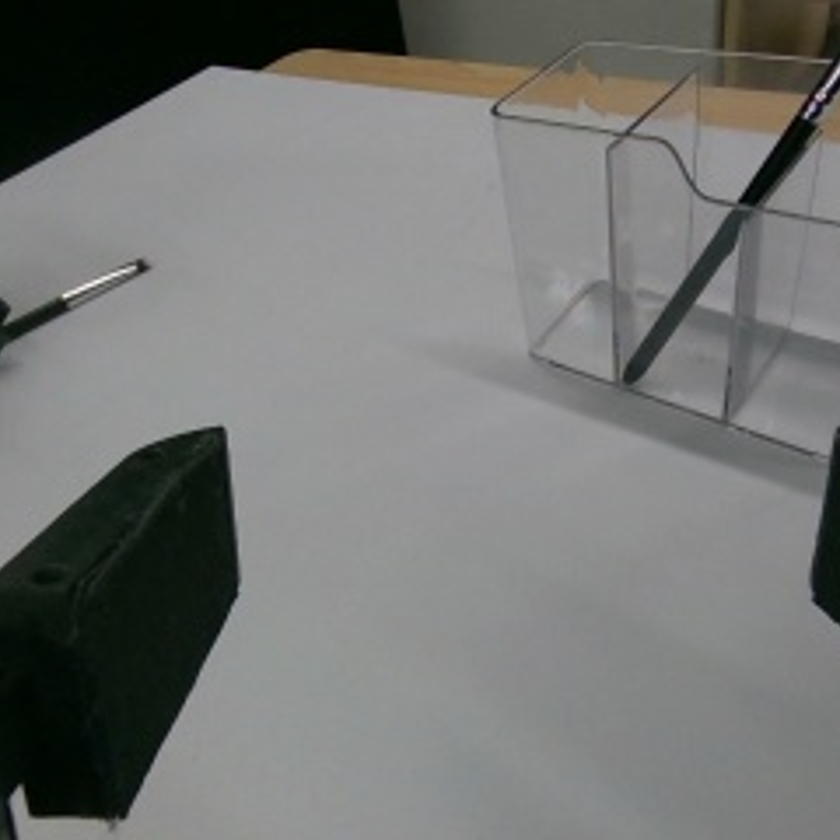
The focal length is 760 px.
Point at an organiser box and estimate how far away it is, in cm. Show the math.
Location: (642, 127)
Endpoints: (719, 421), (749, 58)
Span in the image = √((749 - 719)² + (421 - 58)²) = 364 px
Real span ≈ 11.6 cm
Distance = focal length × real span / span in the image = 760 × 11.6 / 364 = 24.2 cm
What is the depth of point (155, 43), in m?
1.368
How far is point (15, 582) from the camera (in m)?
0.062
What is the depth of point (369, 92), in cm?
54.1
